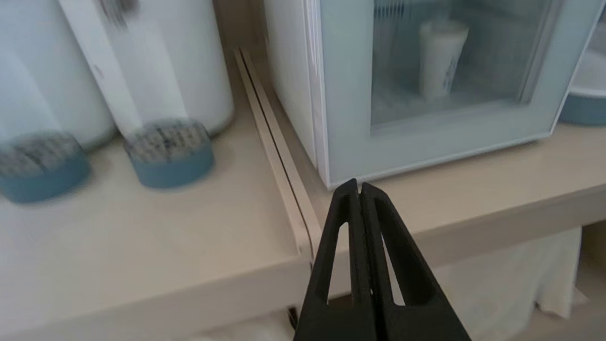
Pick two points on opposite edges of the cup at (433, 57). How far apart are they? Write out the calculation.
Physical size: about 6.1 cm
Opposite edges: (419, 53), (457, 65)
Size in pixels = sqrt((457 - 419)^2 + (65 - 53)^2) = 40 px
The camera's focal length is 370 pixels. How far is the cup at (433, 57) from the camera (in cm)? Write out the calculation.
Depth = focal length * physical size / size in pixels = 370 * 6.1 / 40 = 56.4 cm
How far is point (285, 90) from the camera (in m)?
0.647
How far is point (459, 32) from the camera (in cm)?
54.7
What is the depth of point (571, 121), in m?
0.632
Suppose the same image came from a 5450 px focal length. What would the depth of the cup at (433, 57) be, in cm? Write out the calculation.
Depth = focal length * physical size / size in pixels = 5450 * 6.1 / 40 = 831.1 cm
